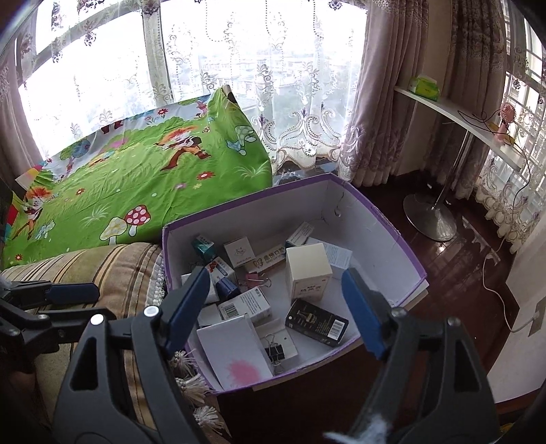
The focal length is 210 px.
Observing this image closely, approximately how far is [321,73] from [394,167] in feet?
2.468

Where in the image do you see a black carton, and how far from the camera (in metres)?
[317,323], 0.253 metres

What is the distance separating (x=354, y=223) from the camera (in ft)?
1.158

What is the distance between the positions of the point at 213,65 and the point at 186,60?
12.9 cm

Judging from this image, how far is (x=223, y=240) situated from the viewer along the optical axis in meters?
0.346

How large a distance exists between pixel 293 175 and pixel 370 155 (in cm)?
44.1

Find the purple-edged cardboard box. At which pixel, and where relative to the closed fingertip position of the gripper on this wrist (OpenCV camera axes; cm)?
[382,219], offset (15.7, -2.6, 15.6)

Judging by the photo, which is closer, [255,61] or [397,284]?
[397,284]

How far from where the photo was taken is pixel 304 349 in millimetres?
256

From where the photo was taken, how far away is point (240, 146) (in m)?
0.423

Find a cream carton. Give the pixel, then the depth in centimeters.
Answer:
(307, 272), 24.9 centimeters

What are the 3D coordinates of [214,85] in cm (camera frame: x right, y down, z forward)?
(-24.5, -50.3, 69.7)

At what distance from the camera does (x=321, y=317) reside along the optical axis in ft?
0.850

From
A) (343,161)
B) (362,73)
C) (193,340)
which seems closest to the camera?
(193,340)

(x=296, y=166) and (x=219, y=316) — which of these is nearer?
(x=219, y=316)

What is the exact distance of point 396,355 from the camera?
4.7 centimetres

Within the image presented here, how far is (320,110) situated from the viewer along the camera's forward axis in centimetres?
93.5

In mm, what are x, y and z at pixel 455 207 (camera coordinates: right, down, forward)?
(1294, -32, 1111)

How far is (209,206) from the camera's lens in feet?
1.047

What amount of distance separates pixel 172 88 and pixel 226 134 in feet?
1.513

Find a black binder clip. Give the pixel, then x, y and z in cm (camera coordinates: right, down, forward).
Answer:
(275,352), at (-0.2, 19.0, 23.9)
